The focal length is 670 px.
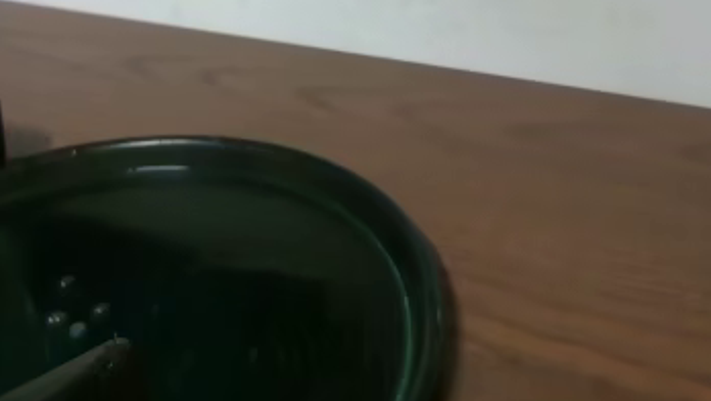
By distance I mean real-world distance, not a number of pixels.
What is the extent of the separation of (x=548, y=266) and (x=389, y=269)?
9.4 cm

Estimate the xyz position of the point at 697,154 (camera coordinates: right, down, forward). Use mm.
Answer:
(265, -35, 480)

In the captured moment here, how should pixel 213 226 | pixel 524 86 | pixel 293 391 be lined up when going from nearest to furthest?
pixel 293 391
pixel 213 226
pixel 524 86

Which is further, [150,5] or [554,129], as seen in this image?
[150,5]

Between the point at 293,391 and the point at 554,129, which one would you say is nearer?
the point at 293,391

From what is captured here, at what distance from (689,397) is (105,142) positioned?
403 millimetres

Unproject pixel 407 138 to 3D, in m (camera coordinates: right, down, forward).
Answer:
(0.042, -0.049, 0.520)

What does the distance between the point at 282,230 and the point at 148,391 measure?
129 millimetres

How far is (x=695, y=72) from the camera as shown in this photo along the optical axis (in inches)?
20.35

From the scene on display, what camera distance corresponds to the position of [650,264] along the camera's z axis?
377 mm

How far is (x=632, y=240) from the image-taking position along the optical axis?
0.396m

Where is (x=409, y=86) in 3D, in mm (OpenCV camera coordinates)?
(51, -104, 602)

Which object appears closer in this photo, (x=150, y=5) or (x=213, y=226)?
(x=213, y=226)

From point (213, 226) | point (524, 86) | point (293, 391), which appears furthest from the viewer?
point (524, 86)

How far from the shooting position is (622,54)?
0.538 metres

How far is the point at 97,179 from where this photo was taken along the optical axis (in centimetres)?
47.7

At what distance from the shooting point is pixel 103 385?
9.3cm

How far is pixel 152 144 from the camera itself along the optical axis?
0.487 m

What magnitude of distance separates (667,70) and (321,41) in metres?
0.337

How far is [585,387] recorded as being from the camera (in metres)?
0.308

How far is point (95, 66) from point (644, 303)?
0.546 m

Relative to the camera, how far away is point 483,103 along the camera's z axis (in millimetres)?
567

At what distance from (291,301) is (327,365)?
5.2 cm
